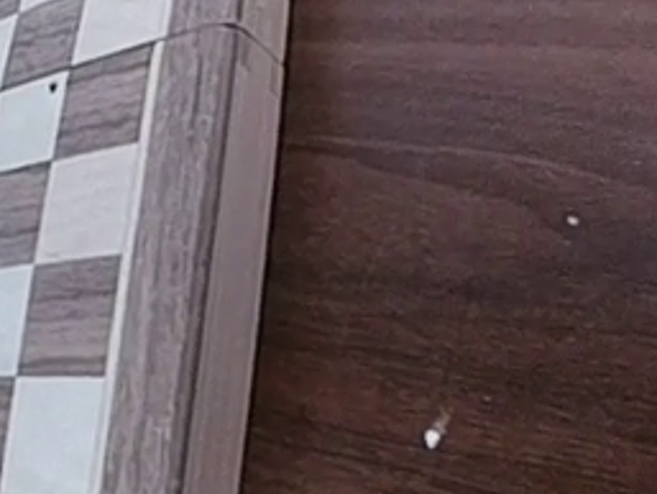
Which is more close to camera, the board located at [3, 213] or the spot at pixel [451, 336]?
the spot at pixel [451, 336]

